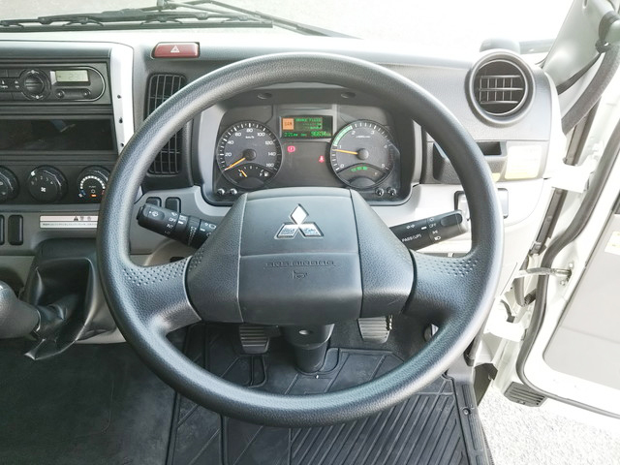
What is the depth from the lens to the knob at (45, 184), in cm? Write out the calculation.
Opposite edges: (27, 185), (66, 184)
True size across the line of sight ≈ 5.1 cm
Size in pixels = √((66 - 27)² + (185 - 184)²) = 39 px
Focal length ≈ 540 px
Distance = focal length × true size / size in pixels = 540 × 5.1 / 39 = 70.6 cm
